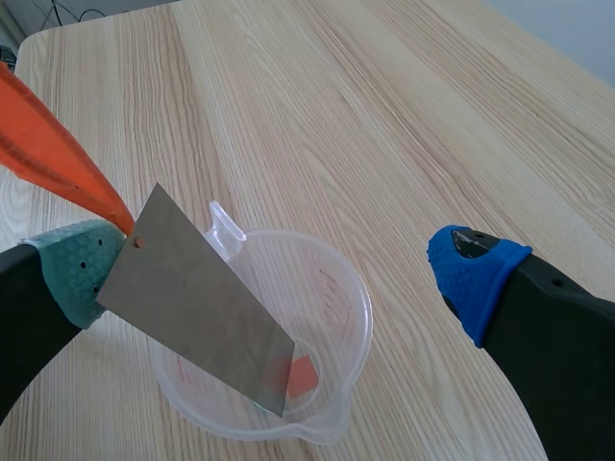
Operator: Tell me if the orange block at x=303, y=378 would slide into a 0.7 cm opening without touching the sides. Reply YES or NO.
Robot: NO
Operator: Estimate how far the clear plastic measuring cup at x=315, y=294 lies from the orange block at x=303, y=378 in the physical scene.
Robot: 5.8 cm
